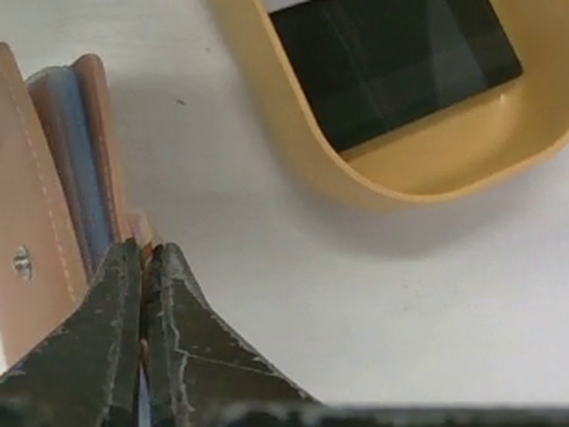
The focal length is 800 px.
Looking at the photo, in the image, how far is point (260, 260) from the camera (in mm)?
272

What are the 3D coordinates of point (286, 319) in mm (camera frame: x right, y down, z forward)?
(-1, 35, 272)

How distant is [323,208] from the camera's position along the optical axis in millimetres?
280

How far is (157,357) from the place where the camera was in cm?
9.2

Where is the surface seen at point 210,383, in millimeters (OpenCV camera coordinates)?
(-8, 18, 83)

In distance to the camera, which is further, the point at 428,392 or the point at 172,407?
the point at 428,392

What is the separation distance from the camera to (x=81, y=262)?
0.169 meters

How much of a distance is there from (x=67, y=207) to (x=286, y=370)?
0.121m

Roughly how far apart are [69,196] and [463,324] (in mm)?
165

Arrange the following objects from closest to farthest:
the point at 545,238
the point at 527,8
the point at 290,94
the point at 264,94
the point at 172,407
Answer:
the point at 172,407, the point at 290,94, the point at 264,94, the point at 527,8, the point at 545,238

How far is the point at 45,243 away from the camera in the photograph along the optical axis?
17.4cm

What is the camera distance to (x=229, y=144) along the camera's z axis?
273 millimetres

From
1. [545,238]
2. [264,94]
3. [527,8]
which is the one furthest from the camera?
[545,238]

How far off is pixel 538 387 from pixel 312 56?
0.139 metres

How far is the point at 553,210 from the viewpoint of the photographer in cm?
30.5

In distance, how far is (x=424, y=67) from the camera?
28.2 centimetres

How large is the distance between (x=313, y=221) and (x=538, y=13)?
0.336 feet

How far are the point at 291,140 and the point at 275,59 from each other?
0.029 m

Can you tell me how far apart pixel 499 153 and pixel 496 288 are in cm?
4.7

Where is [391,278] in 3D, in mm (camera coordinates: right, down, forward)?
(35, 22, 284)

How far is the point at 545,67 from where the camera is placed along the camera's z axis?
0.285m

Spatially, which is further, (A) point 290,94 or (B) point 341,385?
(B) point 341,385
